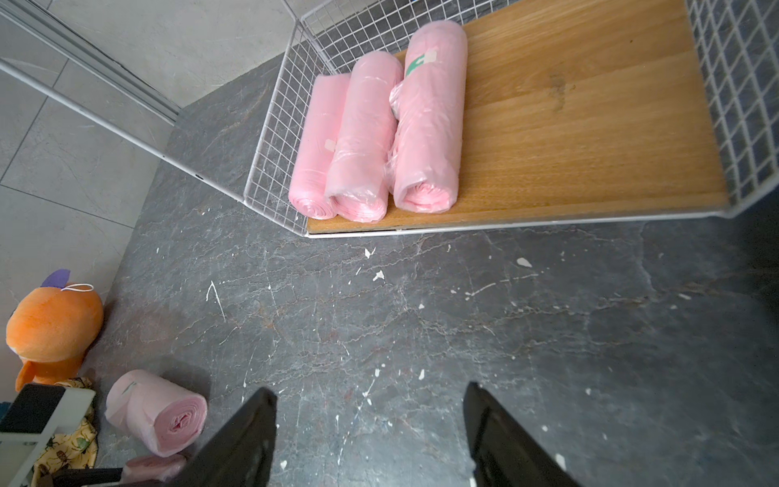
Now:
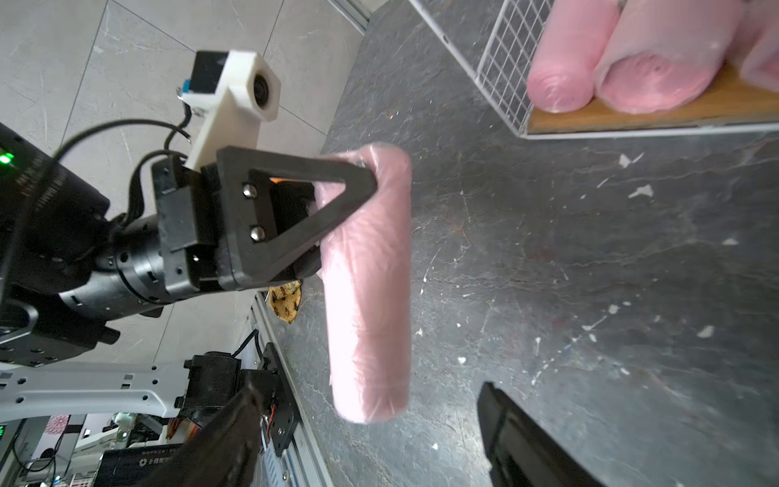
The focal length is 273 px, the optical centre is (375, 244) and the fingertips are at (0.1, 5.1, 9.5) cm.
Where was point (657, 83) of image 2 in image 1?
[365, 205]
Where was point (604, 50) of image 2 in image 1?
[325, 186]
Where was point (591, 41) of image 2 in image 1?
[320, 175]
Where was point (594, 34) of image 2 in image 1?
[323, 170]
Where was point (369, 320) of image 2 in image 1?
out of view
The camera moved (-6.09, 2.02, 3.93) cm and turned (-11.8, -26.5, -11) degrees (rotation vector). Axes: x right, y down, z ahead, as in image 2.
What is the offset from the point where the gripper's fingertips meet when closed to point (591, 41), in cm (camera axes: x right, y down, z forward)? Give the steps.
In image 1: (320, 175)
Lens distortion: small
Without the rotation = (320, 175) rotated by (11.8, 26.5, 11) degrees = (471, 110)
Disparity in x = 471 - 591 = -120 px
Pixels from centre = 471 - 375 = 96 px
Depth = (focal length * move right - pixels from centre * move ahead) / disparity = (273 * (-6.09) - 96 * 3.93) / (-120) = (-1662.57 - 377.28) / (-120) = -2039.85 / (-120) = 17.0 cm
Right of the camera ≈ 13.6 cm
Down from the camera ≈ -11.8 cm
From the fingertips = (right, down, depth) - fingertips = (13.6, -11.8, 17.0) - (0.1, 5.1, 9.5) = (13.5, -16.9, 7.5) cm
Is that point where the fingertips would close? no
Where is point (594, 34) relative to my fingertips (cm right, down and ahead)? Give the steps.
In image 1: (323, 170)
Lens distortion: small
Without the rotation = (323, 170) rotated by (11.8, 26.5, 11) degrees = (476, 104)
Disparity in x = 476 - 594 = -118 px
Pixels from centre = 476 - 375 = 101 px
Depth = (focal length * move right - pixels from centre * move ahead) / disparity = (273 * (-6.09) - 101 * 3.93) / (-118) = (-1662.57 - 396.93) / (-118) = -2059.5 / (-118) = 17.5 cm
Right of the camera ≈ 14.1 cm
Down from the camera ≈ -12.6 cm
From the fingertips = (right, down, depth) - fingertips = (14.1, -12.6, 17.5) - (0.1, 5.1, 9.5) = (14.0, -17.7, 8.0) cm
Is that point where the fingertips would close? no
